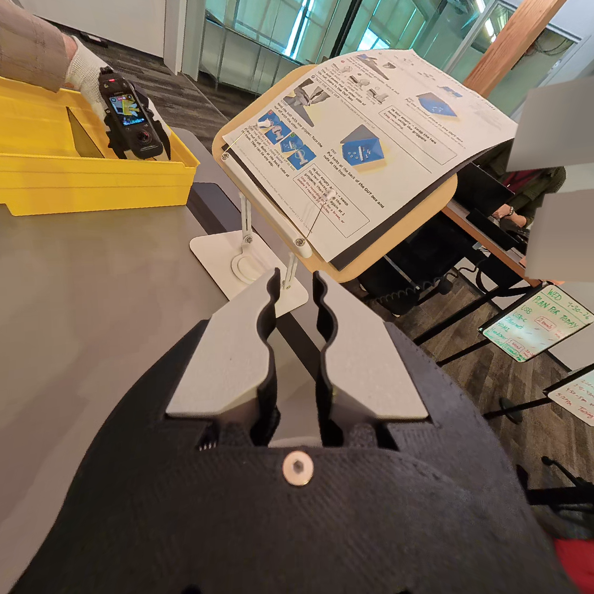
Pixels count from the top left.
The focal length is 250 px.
What distance separates the spot at (x=234, y=42) from the camera? Tell me briefly.

The spot at (x=234, y=42) sits 4.409 metres from the camera.

Tell me the distance from the camera to the spot at (x=402, y=146). Use a full sentence.

Measured from the camera, the spot at (x=402, y=146) is 0.346 metres away.

How far from the camera would you say the spot at (x=415, y=25) is? Tell me briefly.

The depth of the spot at (x=415, y=25) is 3.912 metres.

